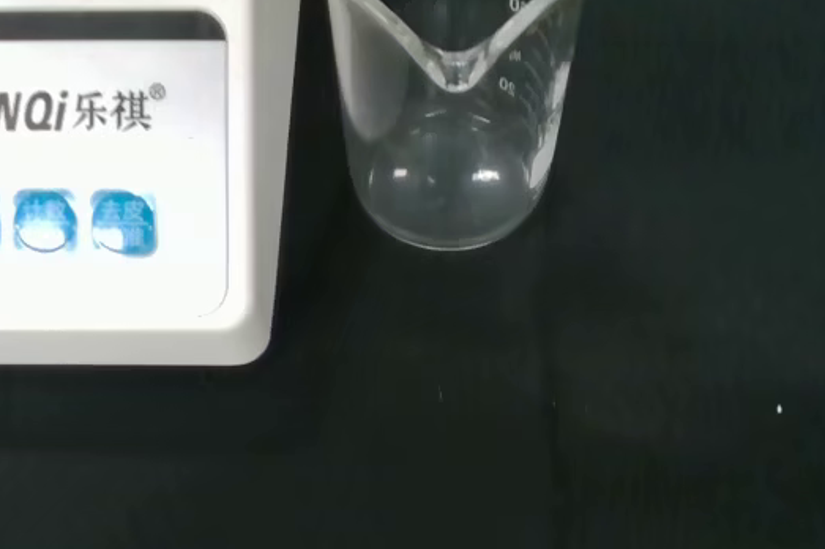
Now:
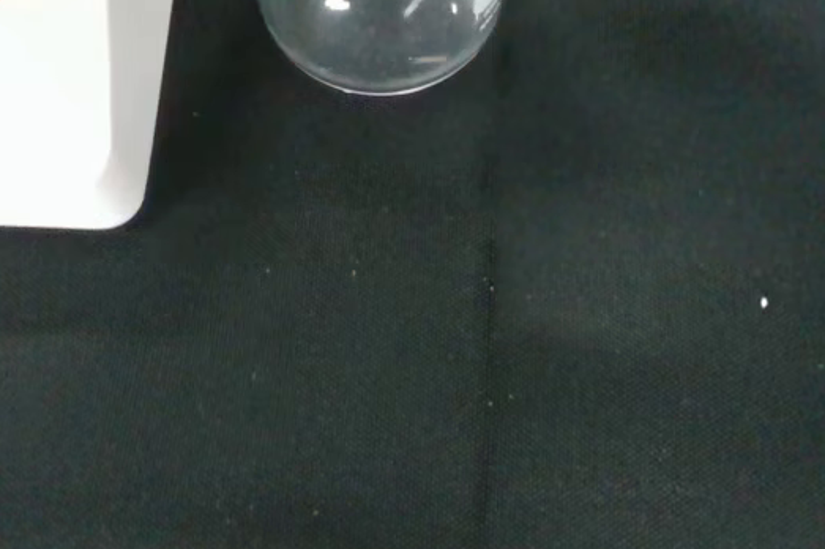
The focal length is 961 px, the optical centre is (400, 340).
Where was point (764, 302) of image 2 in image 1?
[779, 409]
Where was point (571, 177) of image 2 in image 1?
[613, 311]
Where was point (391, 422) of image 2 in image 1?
[480, 516]
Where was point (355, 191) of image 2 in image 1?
[437, 327]
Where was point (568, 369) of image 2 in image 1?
[622, 468]
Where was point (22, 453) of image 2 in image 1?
out of view
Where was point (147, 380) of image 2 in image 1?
[278, 487]
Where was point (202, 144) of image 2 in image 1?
[311, 293]
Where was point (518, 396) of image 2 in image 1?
[582, 492]
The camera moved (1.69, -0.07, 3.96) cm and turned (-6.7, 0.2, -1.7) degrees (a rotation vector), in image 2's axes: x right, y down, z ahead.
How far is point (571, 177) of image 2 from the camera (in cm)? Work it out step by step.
In image 1: (613, 311)
Lens distortion: small
Corrected for the turn = (613, 311) rotated by (6.7, -0.2, 1.7) degrees = (614, 204)
Parallax in x = 614 − 571 = 43 px
Pixels from centre = 614 − 400 = 214 px
Depth = (focal length × move right − pixels from centre × move ahead) ÷ parallax = (961 × 1.69 − 214 × 3.96) ÷ 43 = (1624.09 − 847.44) ÷ 43 = 776.65 ÷ 43 = 18.1 cm
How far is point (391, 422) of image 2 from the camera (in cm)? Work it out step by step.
In image 1: (480, 516)
Lens distortion: small
Corrected for the turn = (480, 516) rotated by (6.7, -0.2, 1.7) degrees = (472, 404)
Parallax in x = 472 − 391 = 81 px
Pixels from centre = 472 − 400 = 72 px
Depth = (focal length × move right − pixels from centre × move ahead) ÷ parallax = (961 × 1.69 − 72 × 3.96) ÷ 81 = (1624.09 − 285.12) ÷ 81 = 1338.97 ÷ 81 = 16.5 cm
